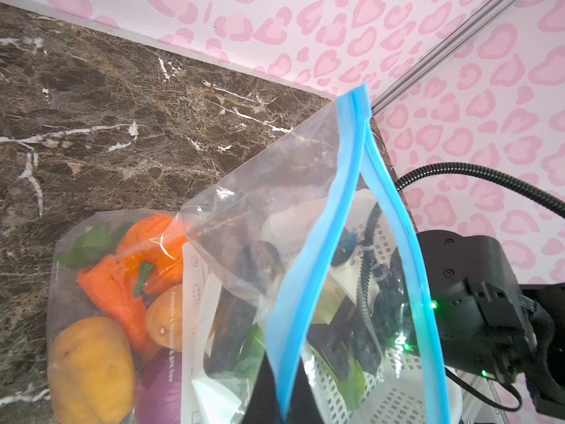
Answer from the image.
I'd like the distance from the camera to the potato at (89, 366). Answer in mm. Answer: about 179 millimetres
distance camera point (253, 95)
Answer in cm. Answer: about 49.0 centimetres
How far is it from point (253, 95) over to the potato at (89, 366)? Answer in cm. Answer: about 46.6 centimetres
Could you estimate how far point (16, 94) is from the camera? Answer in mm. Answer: about 271 millimetres
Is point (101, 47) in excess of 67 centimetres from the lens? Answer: no
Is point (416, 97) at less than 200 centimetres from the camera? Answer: yes
